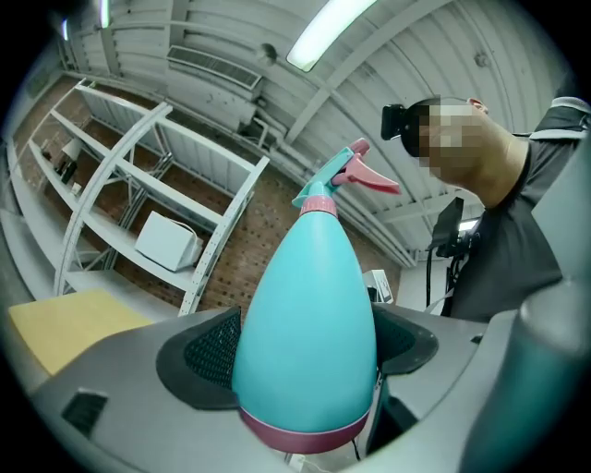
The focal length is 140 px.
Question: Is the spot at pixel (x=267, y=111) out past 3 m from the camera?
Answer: No.

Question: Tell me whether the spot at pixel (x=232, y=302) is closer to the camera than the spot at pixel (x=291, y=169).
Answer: Yes.

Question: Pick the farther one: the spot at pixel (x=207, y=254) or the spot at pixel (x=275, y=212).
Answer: spot at pixel (x=275, y=212)

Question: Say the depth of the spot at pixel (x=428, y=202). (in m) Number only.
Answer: 1.58

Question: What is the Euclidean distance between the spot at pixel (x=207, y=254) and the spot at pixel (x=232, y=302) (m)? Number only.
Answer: 0.86

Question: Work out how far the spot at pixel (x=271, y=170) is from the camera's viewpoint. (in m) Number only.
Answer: 1.76

